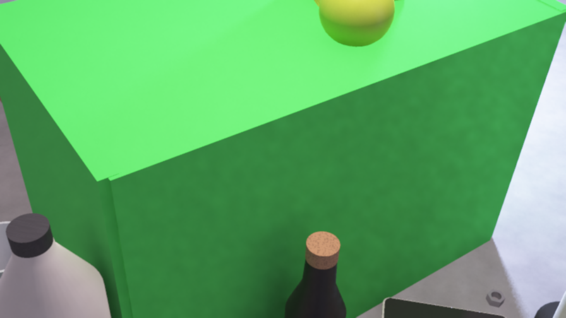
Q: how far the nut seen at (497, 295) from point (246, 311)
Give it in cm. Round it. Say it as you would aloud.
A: Thirty-six centimetres.
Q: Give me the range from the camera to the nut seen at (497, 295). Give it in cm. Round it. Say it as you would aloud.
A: Eighty-four centimetres.
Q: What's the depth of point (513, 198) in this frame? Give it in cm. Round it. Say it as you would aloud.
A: Ninety-nine centimetres.
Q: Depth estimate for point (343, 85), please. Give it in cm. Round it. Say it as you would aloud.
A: Fifty-seven centimetres.
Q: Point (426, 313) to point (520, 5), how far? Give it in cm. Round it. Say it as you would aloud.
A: Thirty-eight centimetres.
